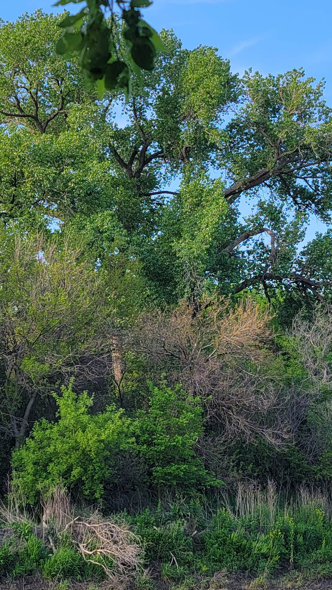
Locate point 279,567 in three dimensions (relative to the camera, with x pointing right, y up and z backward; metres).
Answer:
(2.31, -5.53, -14.56)

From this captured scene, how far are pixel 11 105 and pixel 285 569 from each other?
18.6m

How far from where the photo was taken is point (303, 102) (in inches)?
903

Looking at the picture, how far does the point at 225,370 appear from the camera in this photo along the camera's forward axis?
17378 mm

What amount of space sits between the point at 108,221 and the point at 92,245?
83 centimetres

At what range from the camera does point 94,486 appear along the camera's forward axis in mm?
14054

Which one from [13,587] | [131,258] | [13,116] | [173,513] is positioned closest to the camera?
[13,587]

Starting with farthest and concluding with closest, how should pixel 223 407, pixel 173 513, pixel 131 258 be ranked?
pixel 131 258 > pixel 223 407 > pixel 173 513

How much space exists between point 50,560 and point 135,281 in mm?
8297

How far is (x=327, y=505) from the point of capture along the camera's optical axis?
1750 centimetres

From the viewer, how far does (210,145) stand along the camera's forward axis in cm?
2411

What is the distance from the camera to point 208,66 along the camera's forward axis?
22.7m

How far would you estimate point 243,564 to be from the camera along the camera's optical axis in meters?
14.2

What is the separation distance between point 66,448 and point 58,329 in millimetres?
3101

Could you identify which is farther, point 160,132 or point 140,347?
point 160,132

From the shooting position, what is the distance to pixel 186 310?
18.7m

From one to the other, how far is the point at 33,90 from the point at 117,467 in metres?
15.2

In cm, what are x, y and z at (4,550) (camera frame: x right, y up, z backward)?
(-277, -436, -1209)

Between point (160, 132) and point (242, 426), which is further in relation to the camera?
point (160, 132)

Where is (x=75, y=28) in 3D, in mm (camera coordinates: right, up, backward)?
(-304, 891, -2294)

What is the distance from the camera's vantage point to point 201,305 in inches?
787

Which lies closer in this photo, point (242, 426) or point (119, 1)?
point (119, 1)

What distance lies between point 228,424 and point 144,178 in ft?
37.9
